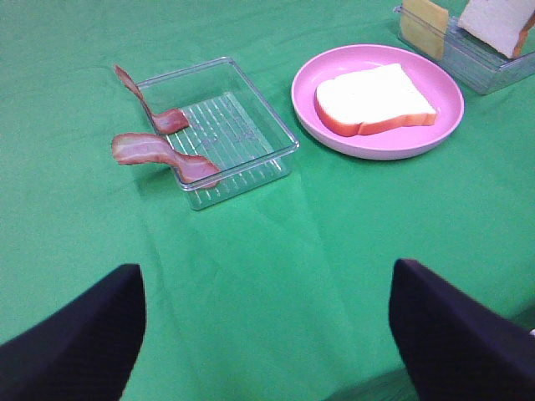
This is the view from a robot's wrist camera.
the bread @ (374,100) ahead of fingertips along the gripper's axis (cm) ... 41.3
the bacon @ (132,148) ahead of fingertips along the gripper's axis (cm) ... 29.1
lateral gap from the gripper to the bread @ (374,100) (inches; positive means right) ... +5.5
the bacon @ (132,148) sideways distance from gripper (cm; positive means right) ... -12.7
